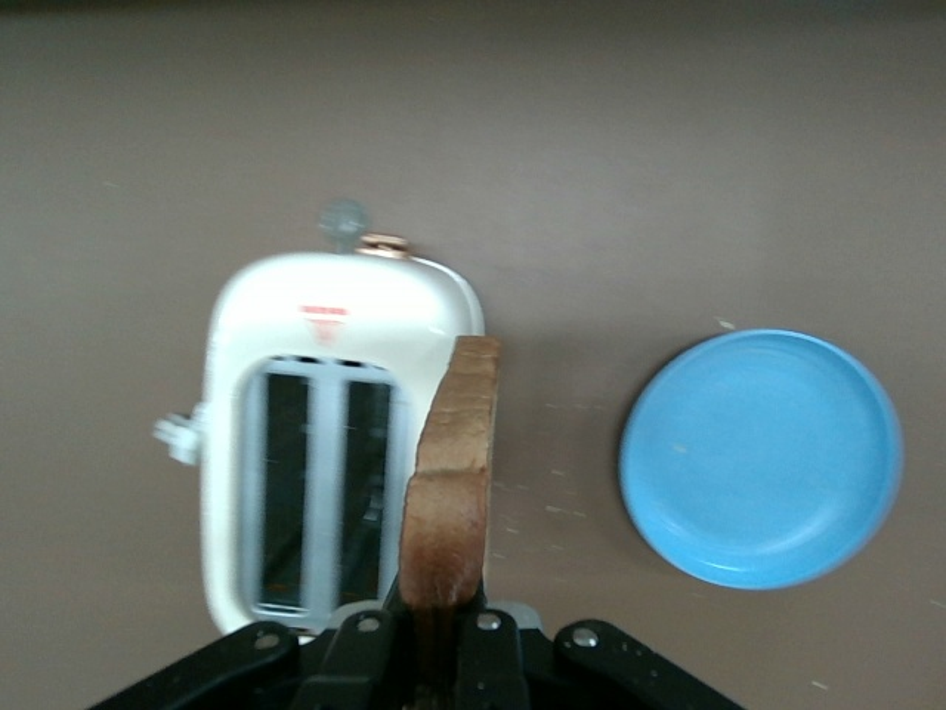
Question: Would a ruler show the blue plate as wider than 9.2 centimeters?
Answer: yep

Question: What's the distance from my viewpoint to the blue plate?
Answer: 43.4 centimeters

